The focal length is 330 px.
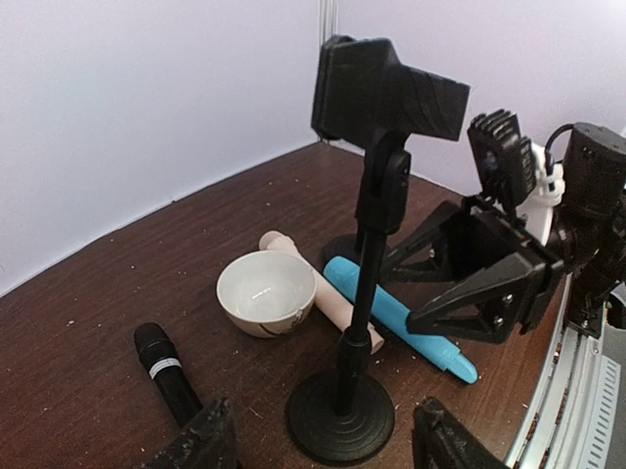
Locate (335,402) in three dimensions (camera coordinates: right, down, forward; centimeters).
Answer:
(1.3, 14.7, 28.3)

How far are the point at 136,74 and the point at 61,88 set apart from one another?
0.145 meters

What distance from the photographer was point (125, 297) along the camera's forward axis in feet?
1.398

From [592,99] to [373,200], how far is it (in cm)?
63.7

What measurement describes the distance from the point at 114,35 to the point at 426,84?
0.592 m

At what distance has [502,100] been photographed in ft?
1.907

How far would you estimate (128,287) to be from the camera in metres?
0.441

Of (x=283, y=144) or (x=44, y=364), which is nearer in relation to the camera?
(x=44, y=364)

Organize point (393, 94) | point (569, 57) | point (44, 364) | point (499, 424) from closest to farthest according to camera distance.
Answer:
point (393, 94) < point (499, 424) < point (44, 364) < point (569, 57)

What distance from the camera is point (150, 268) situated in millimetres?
479

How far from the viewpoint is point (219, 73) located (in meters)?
0.618

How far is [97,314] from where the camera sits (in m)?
0.396

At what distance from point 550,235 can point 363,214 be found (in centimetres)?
15.6

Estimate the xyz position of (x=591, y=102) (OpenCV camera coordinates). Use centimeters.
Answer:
(52.3, -27.6, 44.8)

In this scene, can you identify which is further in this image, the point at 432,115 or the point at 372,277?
the point at 372,277

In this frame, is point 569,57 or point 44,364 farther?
point 569,57

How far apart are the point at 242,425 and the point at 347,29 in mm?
885

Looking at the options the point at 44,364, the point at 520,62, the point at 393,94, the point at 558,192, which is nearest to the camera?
the point at 393,94

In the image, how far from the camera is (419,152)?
0.786 metres

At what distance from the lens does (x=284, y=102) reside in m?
0.786

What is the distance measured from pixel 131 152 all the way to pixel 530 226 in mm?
640

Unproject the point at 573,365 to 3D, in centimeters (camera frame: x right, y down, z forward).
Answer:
(34.8, 16.8, 34.1)

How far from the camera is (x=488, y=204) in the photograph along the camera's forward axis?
22.8 cm
